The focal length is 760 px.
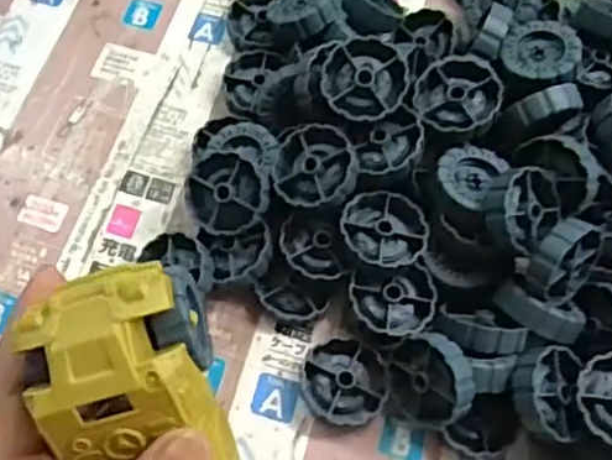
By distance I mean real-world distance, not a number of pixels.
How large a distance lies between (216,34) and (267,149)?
4.11 inches

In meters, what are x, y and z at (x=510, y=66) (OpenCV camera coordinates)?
(0.101, -0.082, 0.392)

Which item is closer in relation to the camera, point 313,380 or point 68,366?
point 68,366

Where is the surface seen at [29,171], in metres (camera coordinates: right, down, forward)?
(-0.145, -0.031, 0.389)

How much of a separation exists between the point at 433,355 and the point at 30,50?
0.279 m

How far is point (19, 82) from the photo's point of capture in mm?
414

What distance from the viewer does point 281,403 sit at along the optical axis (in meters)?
0.352

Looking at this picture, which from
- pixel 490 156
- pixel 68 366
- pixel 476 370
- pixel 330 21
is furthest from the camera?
pixel 330 21

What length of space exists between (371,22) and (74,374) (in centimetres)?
27.1

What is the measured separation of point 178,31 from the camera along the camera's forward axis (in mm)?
433

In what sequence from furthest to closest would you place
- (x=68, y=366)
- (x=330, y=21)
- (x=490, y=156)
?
(x=330, y=21)
(x=490, y=156)
(x=68, y=366)

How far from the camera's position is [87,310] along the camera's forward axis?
9.47 inches

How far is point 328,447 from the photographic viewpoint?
0.346 metres

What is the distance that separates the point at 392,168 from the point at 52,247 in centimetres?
17.1

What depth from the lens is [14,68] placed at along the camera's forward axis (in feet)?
1.368

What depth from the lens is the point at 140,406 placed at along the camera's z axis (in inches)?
9.26

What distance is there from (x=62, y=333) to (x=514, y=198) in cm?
20.7

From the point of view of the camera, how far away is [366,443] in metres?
0.348

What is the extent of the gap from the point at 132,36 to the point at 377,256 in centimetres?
19.7

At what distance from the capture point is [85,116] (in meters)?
0.405

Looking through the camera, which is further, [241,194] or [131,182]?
[131,182]

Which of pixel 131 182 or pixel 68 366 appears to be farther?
pixel 131 182

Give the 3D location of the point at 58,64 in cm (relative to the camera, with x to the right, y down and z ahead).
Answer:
(-13.9, -9.3, 41.9)
